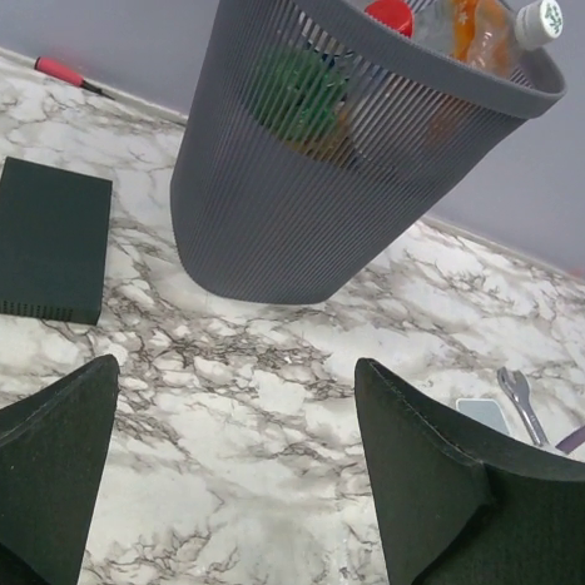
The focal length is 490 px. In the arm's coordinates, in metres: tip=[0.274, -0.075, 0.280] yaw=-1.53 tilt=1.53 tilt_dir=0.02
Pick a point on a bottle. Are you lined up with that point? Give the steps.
Bottle: at (477, 31)
Where the gripper would land if it went straight down: (95, 542)
Error right in the picture: about 0.184 m
Error up in the picture: about 0.334 m
Picture right, in the arm's axes = (cos(yaw), sin(yaw)) = (cos(-1.53), sin(-1.53)) = (0.041, -0.999)
Picture up, in the arm's axes = (-sin(yaw), cos(yaw)) = (0.999, 0.041)
Move = error right * picture right + error up * picture up = 0.184 * (0.041, -0.999) + 0.334 * (0.999, 0.041) = (0.341, -0.170) m
Goal = tip + move = (0.274, -0.075) + (0.341, -0.170) = (0.615, -0.245) m
Length of the move = sqrt(0.341^2 + (-0.170)^2) = 0.381 m
Lined up (within 0.02 m)? 0.381 >= 0.02, so no
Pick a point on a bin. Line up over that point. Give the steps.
Bin: at (311, 162)
Where the gripper would land if it went straight down: (95, 542)
Error right in the picture: about 0.078 m
Error up in the picture: about 0.229 m
Picture right, in the arm's axes = (cos(yaw), sin(yaw)) = (cos(-1.53), sin(-1.53)) = (0.041, -0.999)
Picture up, in the arm's axes = (-sin(yaw), cos(yaw)) = (0.999, 0.041)
Move = error right * picture right + error up * picture up = 0.078 * (0.041, -0.999) + 0.229 * (0.999, 0.041) = (0.232, -0.069) m
Goal = tip + move = (0.274, -0.075) + (0.232, -0.069) = (0.506, -0.144) m
Length of the move = sqrt(0.232^2 + (-0.069)^2) = 0.242 m
Lined up to begin with (within 0.02 m)? 0.242 >= 0.02, so no
